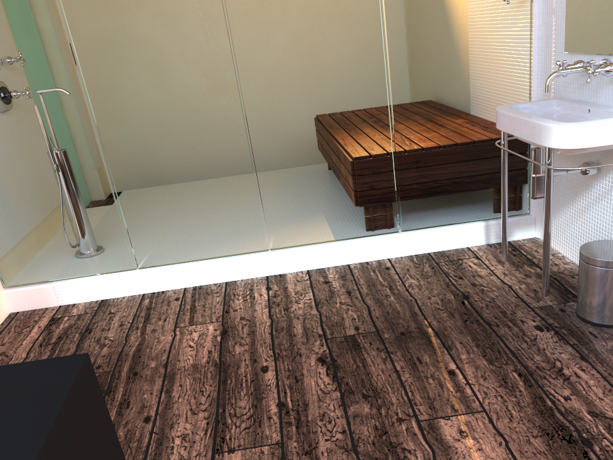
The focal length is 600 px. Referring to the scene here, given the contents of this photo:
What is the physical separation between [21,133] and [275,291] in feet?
4.50

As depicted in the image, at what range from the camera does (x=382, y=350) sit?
226 cm

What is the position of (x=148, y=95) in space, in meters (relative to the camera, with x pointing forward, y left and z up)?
(2.73, 0.72, 0.61)

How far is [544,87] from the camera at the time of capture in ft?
9.28

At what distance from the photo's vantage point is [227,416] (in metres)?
1.99

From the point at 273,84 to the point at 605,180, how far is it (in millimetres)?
1485

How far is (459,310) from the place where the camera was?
2.48 metres

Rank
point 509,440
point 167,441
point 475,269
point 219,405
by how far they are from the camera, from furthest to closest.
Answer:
point 475,269, point 219,405, point 167,441, point 509,440

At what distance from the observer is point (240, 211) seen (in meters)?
2.96

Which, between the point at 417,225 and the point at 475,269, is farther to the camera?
the point at 417,225

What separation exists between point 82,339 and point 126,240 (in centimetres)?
54

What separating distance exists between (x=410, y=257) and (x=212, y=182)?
3.53 feet

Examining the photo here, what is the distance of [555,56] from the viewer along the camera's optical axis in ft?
8.80

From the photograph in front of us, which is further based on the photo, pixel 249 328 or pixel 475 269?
pixel 475 269

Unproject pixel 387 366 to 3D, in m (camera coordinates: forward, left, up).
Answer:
(2.15, -0.29, -0.50)

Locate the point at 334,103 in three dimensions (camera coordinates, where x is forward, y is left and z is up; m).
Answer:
(2.82, -0.13, 0.59)

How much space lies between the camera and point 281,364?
7.38 feet

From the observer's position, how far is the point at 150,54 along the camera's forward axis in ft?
8.78

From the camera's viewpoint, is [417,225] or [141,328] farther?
[417,225]

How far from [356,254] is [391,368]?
1.01 meters

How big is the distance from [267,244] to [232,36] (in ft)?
3.31

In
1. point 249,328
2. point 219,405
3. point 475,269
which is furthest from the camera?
point 475,269

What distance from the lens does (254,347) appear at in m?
2.40
